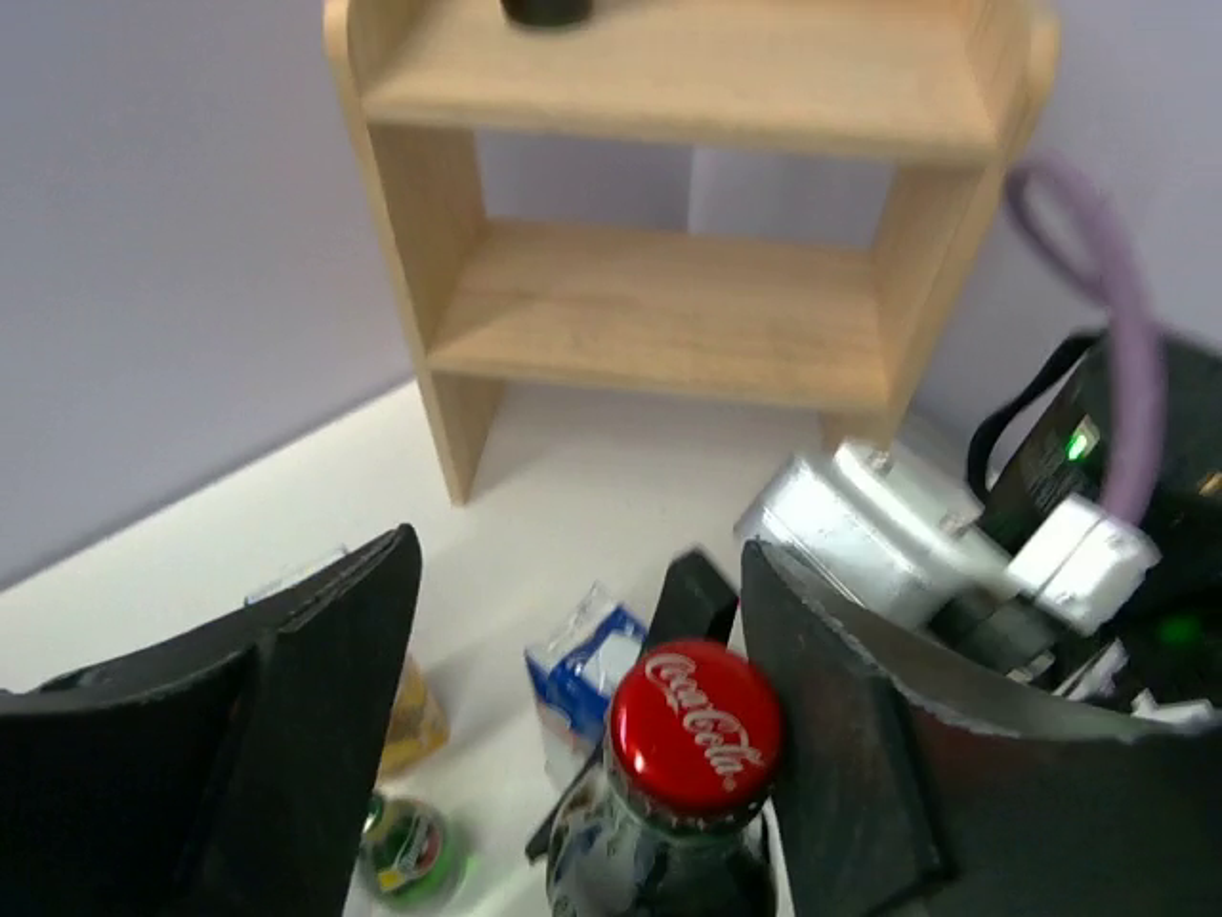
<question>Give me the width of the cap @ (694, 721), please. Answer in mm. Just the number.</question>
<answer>25</answer>
